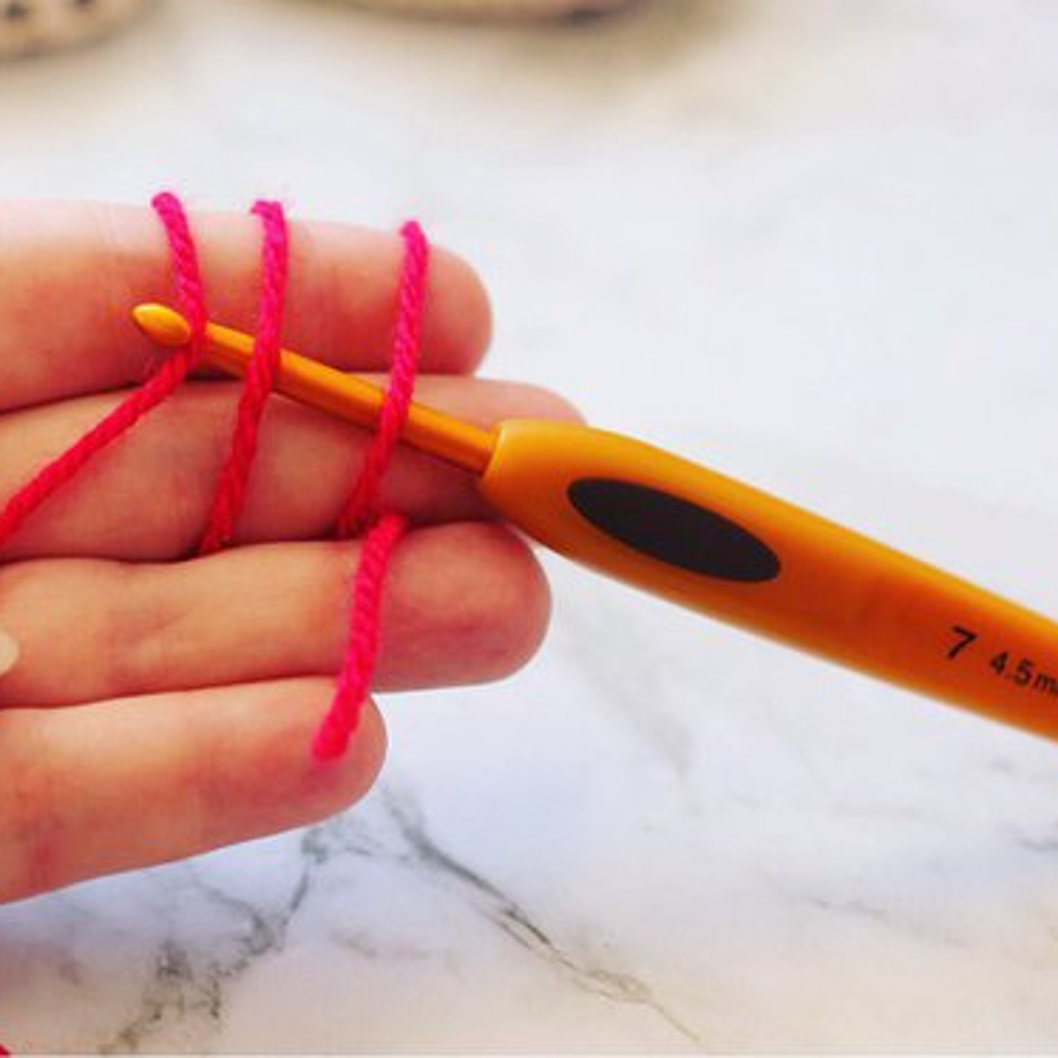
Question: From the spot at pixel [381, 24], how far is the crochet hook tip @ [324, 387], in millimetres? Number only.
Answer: 129

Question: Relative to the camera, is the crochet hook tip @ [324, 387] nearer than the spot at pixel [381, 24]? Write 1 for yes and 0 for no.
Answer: 1

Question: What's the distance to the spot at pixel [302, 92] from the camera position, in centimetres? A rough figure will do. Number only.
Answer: 45

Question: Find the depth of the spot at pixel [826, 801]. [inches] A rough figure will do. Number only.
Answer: 14

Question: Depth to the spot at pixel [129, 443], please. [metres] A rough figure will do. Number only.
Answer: 0.35

